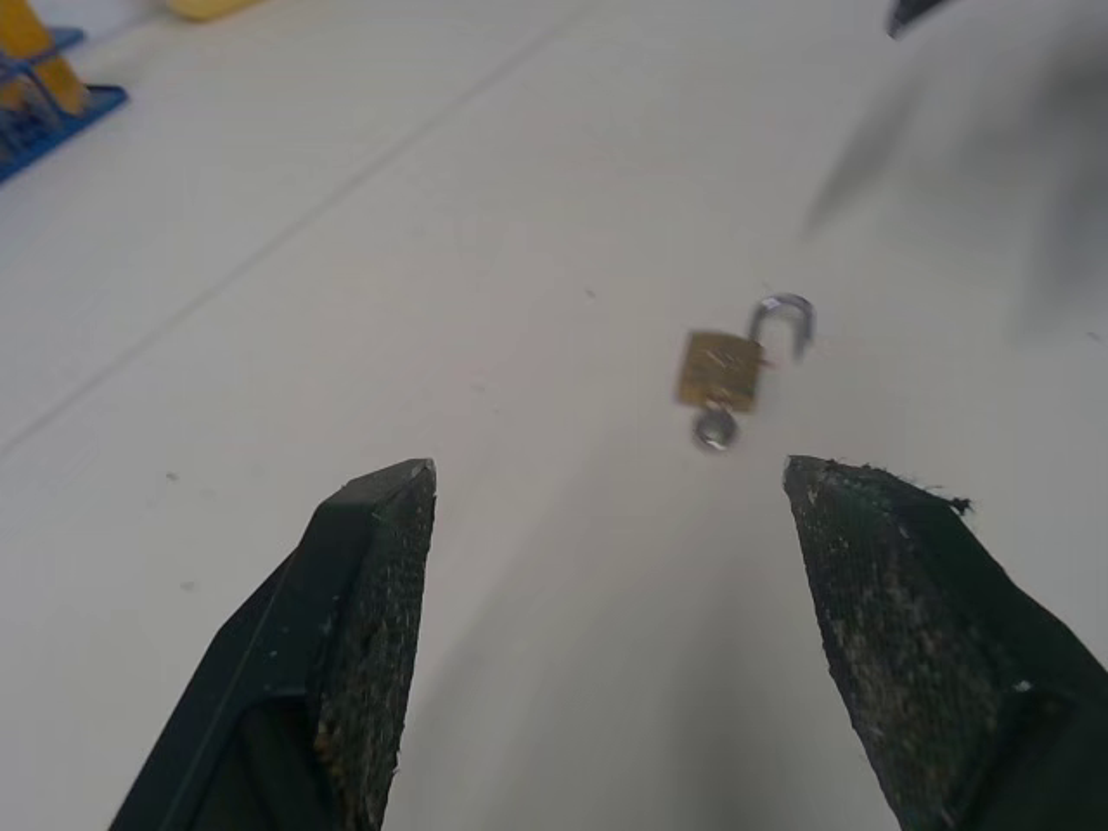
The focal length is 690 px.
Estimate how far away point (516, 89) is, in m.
0.394
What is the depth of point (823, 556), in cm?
9.2
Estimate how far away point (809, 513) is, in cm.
9.7
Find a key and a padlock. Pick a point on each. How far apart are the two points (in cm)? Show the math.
Key: pixel (714, 430), depth ≈ 20.8 cm
Padlock: pixel (721, 369), depth ≈ 22.2 cm
Difference across the image ≈ 2.0 cm
Depth difference = 22.2 − 20.8 = 1.4 cm
Total distance = √(difference across the image² + depth difference²) = √(2.0² + 1.4²) = 2.4 cm
